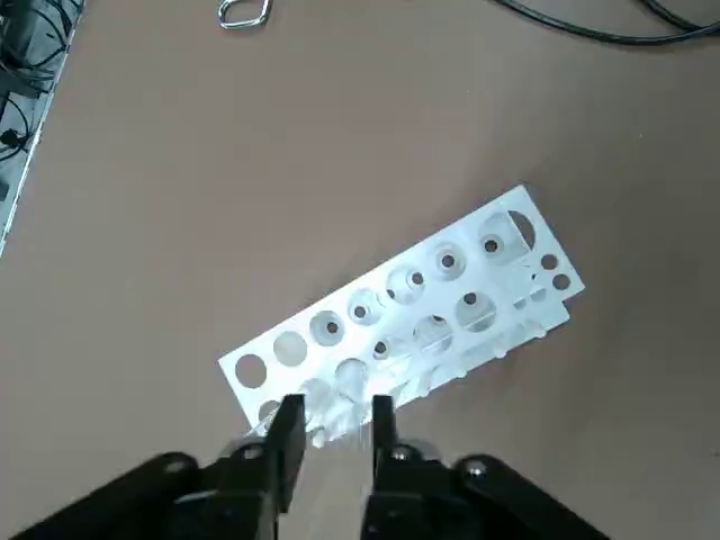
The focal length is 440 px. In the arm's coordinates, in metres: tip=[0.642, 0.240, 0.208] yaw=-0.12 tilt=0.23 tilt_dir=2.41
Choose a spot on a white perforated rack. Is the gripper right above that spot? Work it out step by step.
White perforated rack: at (405, 311)
Going straight down, the gripper lands at: (386, 360)
Offset right in the image: about 0.012 m
Offset up in the image: about 0.031 m
Image right, in the arm's axes = (cos(yaw), sin(yaw)) = (cos(-0.12), sin(-0.12)) = (0.993, -0.120)
Image up, in the arm's axes = (-sin(yaw), cos(yaw)) = (0.120, 0.993)
Move = offset right * image right + offset up * image up = 0.012 * (0.993, -0.120) + 0.031 * (0.120, 0.993) = (0.016, 0.029) m
Goal = tip + move = (0.642, 0.240) + (0.016, 0.029) = (0.658, 0.269) m
Distance to move = sqrt(0.016^2 + 0.029^2) = 0.033 m
Lined up (within 0.02 m)? 0.033 >= 0.02, so no
